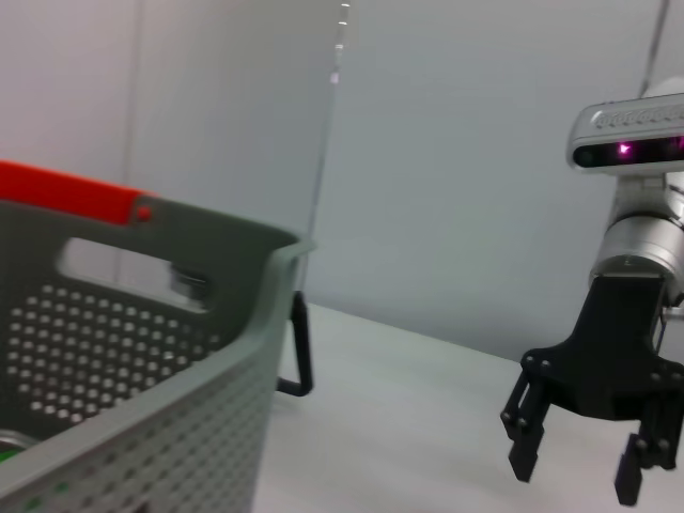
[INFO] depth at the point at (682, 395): 37.2 cm
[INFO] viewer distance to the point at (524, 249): 85.4 cm
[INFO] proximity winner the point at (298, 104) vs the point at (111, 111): The point at (111, 111)
